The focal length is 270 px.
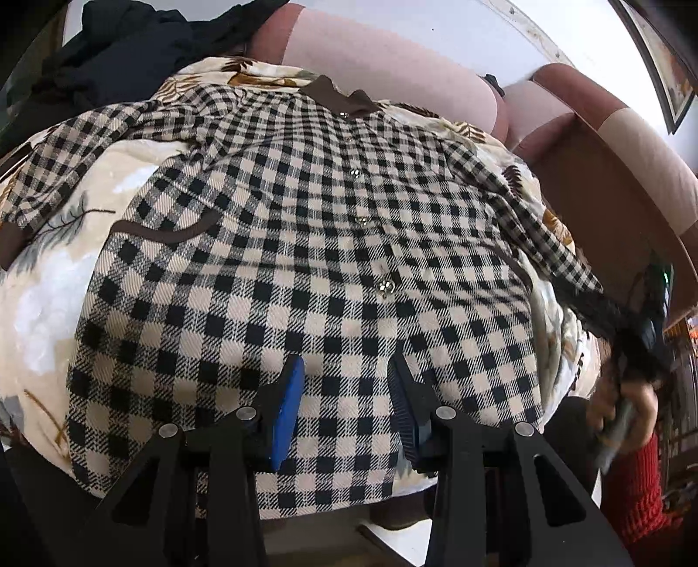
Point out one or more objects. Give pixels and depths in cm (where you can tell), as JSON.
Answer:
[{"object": "checked shirt", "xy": [306, 227], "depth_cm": 23.6}, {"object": "leaf-print blanket", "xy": [48, 297]}, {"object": "sofa", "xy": [611, 175]}]

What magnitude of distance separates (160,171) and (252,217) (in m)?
0.096

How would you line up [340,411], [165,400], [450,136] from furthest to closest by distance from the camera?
[450,136]
[340,411]
[165,400]

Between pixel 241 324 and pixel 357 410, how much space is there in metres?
0.095

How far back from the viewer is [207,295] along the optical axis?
15.4cm

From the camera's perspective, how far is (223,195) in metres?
0.201

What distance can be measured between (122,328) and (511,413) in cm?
28.1

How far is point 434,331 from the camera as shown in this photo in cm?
19.5

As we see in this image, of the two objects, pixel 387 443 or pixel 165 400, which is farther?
pixel 387 443

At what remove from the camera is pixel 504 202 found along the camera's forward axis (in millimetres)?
367

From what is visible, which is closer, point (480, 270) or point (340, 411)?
point (340, 411)

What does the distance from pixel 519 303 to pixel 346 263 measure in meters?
0.179

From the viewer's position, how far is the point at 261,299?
6.67 inches

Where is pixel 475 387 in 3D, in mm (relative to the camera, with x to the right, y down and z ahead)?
(97, 71, 178)

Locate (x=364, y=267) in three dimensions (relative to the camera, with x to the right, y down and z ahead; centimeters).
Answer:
(1.5, -2.2, 22.6)

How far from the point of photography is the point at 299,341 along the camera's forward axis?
0.172 metres

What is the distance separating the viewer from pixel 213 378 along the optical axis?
0.140 meters

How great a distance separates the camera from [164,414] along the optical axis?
118mm
